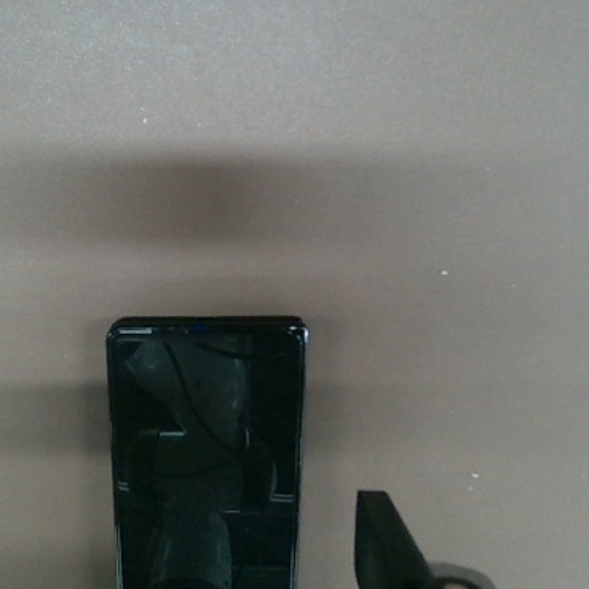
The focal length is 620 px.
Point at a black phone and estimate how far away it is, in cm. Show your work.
Location: (205, 390)
Edge pixels: (114, 488), (299, 488)
Size in pixels = 299 - 114 = 185 px
True size ≈ 6.9 cm
Depth = focal length × true size / size in pixels = 620 × 6.9 / 185 = 23.1 cm
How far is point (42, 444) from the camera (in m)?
0.236
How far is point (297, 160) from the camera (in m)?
0.209
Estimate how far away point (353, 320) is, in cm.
22.5
